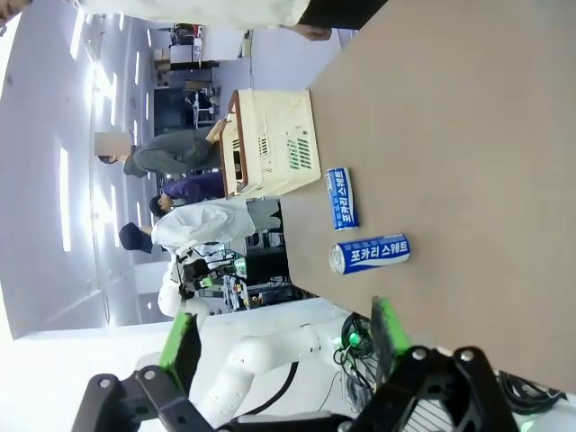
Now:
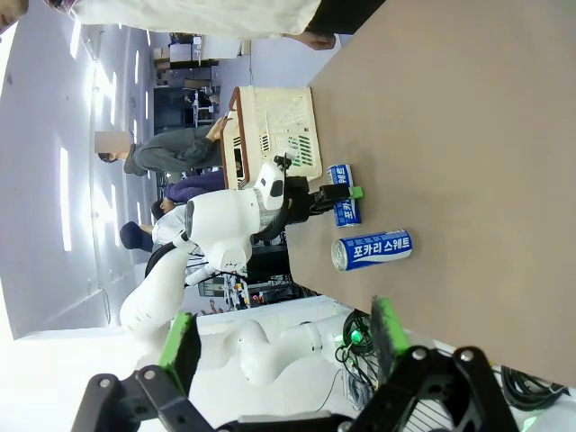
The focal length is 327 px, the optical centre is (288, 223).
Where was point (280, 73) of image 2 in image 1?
[280, 74]
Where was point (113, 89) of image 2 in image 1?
[114, 90]
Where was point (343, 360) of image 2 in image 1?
[341, 362]
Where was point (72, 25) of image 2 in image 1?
[73, 26]
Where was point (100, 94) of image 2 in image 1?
[100, 95]
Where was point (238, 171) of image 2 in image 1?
[237, 173]
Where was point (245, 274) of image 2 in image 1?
[244, 275]
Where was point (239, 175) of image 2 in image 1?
[238, 177]
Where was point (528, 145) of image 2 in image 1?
[526, 150]
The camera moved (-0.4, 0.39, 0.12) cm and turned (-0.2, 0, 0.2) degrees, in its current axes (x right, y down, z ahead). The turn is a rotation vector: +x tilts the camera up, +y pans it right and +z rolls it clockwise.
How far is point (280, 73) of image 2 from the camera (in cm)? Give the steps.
Match in image 1: (280, 74)
Lens distortion: too large to triangulate
Estimated depth ≈ 337.0 cm
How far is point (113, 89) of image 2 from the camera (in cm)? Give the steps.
Match in image 1: (114, 90)
Lens distortion: too large to triangulate
Estimated depth ≈ 430.8 cm
